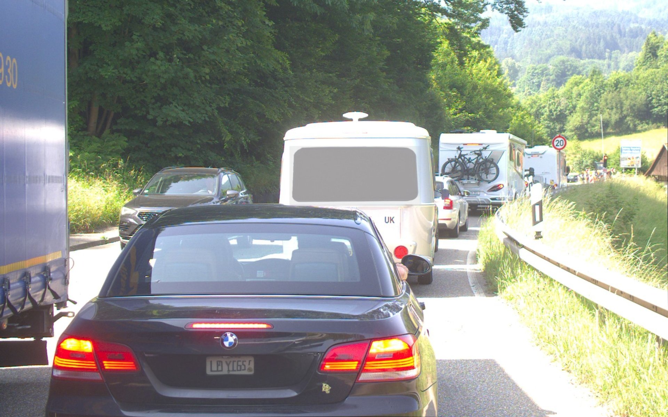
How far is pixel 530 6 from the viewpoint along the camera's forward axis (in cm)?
6984

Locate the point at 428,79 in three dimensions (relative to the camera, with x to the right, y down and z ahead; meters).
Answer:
(5.53, -7.10, 68.04)

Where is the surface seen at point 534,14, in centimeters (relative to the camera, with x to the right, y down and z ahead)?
(1187, -1109, 6990)

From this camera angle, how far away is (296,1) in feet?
149

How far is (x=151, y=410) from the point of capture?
15.5 ft

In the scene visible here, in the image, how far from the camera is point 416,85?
65.5 meters

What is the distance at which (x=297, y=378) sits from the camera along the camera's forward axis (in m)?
4.71

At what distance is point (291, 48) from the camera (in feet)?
141

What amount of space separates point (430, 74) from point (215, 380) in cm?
6423

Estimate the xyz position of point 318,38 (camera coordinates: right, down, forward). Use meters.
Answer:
(-0.49, -6.10, 44.19)

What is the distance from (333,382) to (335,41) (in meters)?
39.9

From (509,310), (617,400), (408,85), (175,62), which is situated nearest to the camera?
(617,400)

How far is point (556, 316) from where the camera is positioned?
10.7 metres

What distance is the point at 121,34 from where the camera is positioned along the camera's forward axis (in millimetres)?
33878

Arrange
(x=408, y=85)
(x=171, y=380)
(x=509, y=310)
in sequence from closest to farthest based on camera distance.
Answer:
(x=171, y=380) < (x=509, y=310) < (x=408, y=85)

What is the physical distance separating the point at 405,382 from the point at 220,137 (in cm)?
3209

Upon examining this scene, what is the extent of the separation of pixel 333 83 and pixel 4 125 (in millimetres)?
36841

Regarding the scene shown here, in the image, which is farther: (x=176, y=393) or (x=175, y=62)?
(x=175, y=62)

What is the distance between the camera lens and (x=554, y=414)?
7664 mm

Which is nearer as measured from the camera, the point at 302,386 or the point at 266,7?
the point at 302,386

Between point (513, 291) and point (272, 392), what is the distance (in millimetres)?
10417

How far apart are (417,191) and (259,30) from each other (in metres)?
25.0

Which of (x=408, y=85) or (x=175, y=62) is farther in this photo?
(x=408, y=85)
